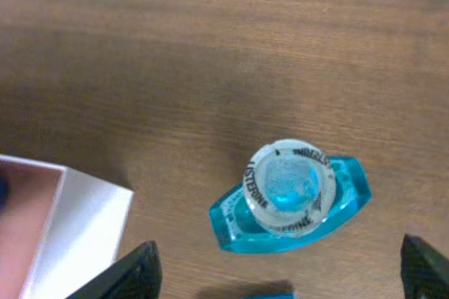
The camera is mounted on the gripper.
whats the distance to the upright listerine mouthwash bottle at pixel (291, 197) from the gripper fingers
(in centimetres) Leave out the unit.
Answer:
2.4
